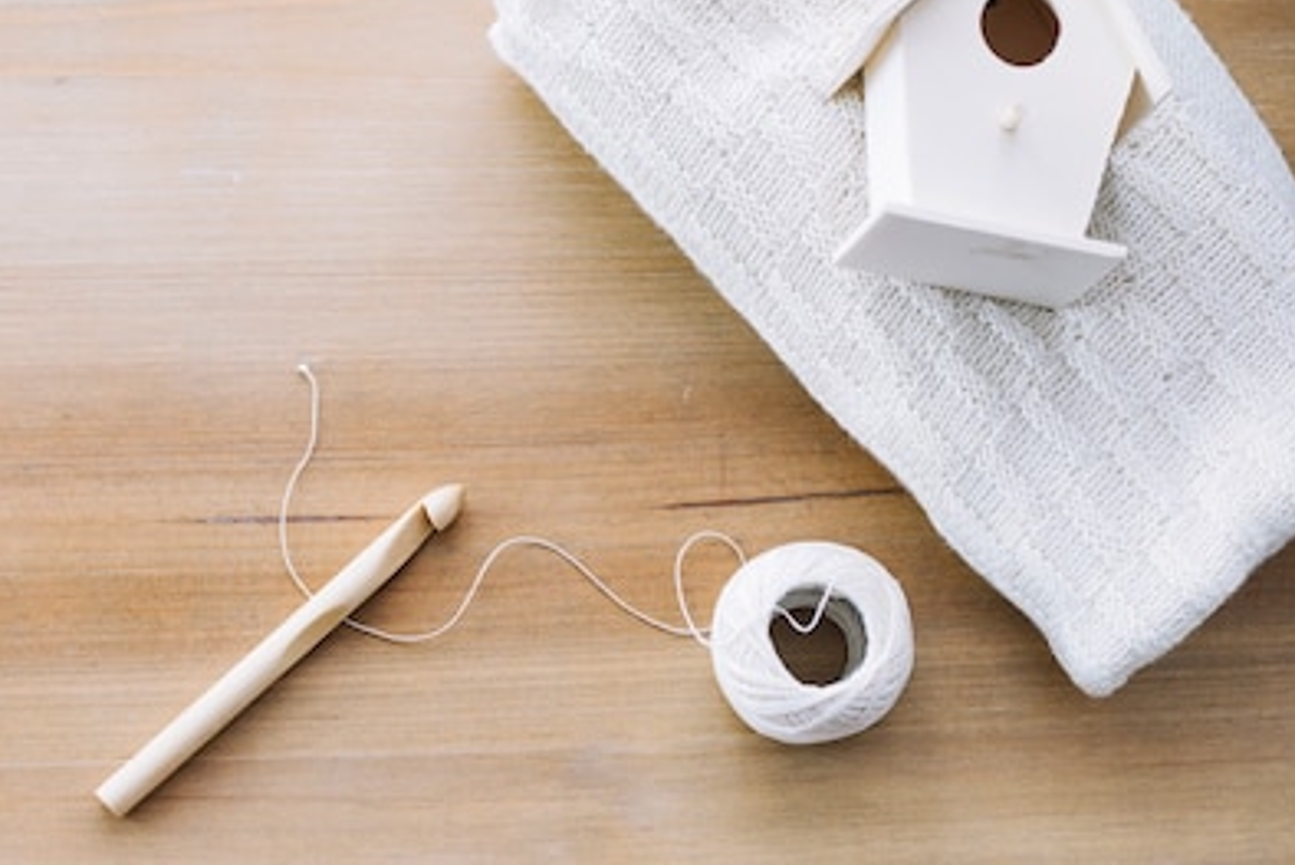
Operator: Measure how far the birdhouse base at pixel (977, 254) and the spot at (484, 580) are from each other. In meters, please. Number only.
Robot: 0.192
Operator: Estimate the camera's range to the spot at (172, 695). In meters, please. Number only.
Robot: 0.910
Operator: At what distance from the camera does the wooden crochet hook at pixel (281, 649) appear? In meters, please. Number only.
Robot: 0.899
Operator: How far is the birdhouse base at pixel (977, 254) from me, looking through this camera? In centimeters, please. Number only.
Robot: 84.0
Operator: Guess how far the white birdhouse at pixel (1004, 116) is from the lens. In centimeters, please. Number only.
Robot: 82.5
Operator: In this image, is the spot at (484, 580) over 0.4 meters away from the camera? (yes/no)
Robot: yes
